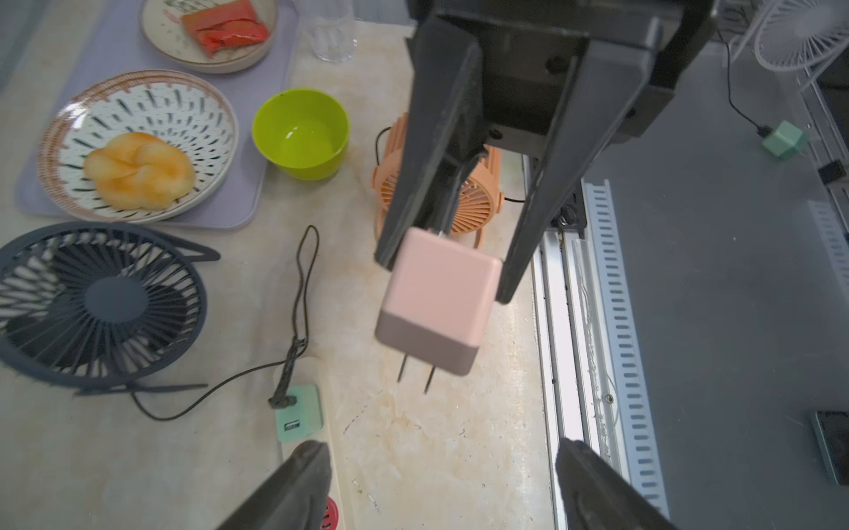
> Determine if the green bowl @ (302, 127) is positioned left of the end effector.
yes
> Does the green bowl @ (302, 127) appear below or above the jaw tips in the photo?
above
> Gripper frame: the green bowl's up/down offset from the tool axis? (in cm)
up by 7.6 cm
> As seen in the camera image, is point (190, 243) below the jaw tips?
no
